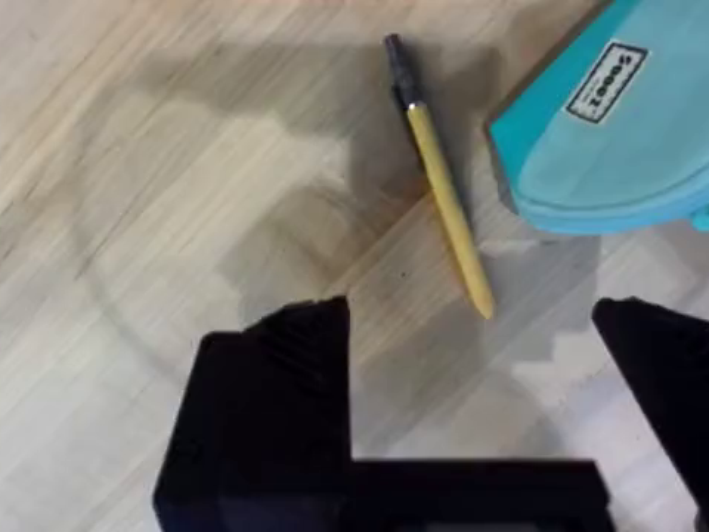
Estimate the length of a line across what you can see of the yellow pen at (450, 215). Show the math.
True size ~ 14.6 cm
Edges: (389, 34), (485, 317)
Apparent size = sqrt((485 - 389)**2 + (317 - 34)**2) = 299 px
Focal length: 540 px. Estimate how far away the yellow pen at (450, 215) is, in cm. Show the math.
Depth = focal length * true size / apparent size = 540 * 14.6 / 299 = 26.4 cm
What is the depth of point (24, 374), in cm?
28.1
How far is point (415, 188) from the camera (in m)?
0.27
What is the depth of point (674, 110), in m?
0.20
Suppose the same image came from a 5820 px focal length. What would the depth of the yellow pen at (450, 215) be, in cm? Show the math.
Depth = focal length * true size / apparent size = 5820 * 14.6 / 299 = 284.2 cm
